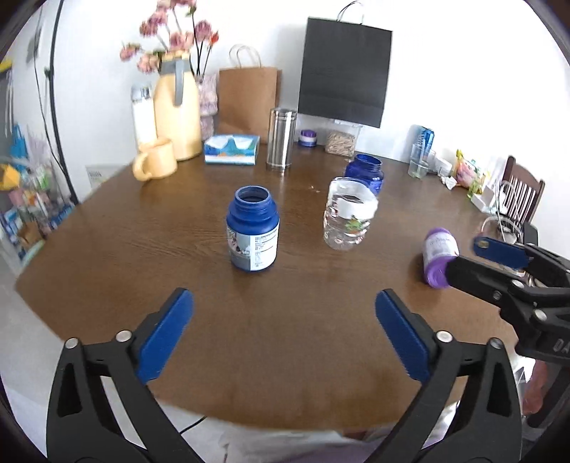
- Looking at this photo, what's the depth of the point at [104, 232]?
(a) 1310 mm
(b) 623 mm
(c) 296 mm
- (c)
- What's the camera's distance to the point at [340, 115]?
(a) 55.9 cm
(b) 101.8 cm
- (a)
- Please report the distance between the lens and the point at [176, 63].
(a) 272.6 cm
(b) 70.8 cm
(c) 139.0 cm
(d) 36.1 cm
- (d)
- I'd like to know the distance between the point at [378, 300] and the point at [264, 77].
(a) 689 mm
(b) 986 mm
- (a)
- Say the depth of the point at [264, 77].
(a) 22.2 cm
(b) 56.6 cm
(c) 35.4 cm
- (b)
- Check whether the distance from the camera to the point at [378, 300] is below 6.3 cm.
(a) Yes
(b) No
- (b)
